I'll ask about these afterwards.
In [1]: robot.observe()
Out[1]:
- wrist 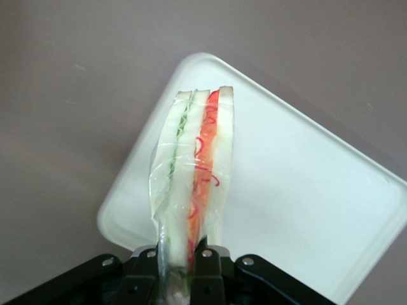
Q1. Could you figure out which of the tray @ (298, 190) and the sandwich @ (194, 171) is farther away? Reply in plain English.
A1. It would be the tray.

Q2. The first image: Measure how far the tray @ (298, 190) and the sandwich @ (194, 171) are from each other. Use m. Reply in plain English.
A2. Around 0.239 m, point to point.

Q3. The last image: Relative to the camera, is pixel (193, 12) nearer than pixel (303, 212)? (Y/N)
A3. Y

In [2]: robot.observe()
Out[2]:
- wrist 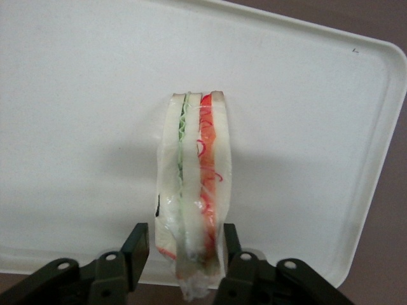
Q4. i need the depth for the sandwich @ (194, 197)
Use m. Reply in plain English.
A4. The sandwich @ (194, 197) sits about 0.156 m away.

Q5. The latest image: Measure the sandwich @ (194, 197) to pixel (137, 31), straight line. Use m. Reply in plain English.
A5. Roughly 0.147 m in a straight line.

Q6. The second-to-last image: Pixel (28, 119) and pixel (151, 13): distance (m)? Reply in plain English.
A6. It's about 0.192 m.

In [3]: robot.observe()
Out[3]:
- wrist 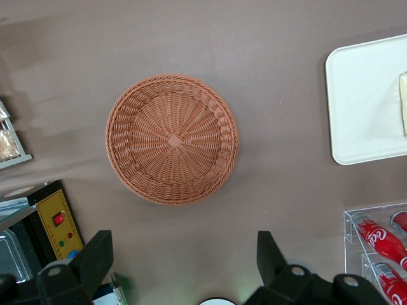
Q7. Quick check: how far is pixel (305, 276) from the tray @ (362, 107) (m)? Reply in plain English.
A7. About 0.576 m.

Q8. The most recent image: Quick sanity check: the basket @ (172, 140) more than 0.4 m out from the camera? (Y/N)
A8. Y

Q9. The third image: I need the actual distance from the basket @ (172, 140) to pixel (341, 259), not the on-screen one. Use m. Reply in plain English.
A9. It's about 0.544 m.

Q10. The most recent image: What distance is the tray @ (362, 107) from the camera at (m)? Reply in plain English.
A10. 0.554 m from the camera.

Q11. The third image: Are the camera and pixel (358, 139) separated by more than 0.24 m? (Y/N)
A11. Y

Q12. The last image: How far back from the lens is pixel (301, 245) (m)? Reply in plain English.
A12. About 0.644 m.

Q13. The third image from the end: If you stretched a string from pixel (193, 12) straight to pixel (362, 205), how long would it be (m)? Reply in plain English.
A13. They're about 0.340 m apart.

